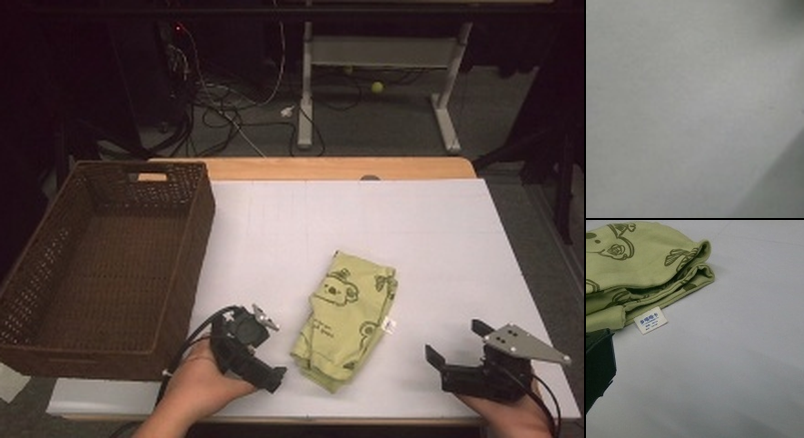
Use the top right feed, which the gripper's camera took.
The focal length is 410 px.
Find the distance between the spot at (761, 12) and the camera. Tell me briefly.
From the viewpoint of this photo, the spot at (761, 12) is 107 millimeters away.
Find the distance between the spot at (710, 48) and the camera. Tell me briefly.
From the viewpoint of this photo, the spot at (710, 48) is 103 millimeters away.
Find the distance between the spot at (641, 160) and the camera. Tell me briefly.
From the viewpoint of this photo, the spot at (641, 160) is 95 millimeters away.
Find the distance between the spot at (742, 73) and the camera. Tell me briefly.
From the viewpoint of this photo, the spot at (742, 73) is 104 millimeters away.
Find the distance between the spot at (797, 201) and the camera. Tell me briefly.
From the viewpoint of this photo, the spot at (797, 201) is 101 millimeters away.
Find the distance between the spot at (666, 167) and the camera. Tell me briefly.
From the viewpoint of this photo, the spot at (666, 167) is 96 millimeters away.
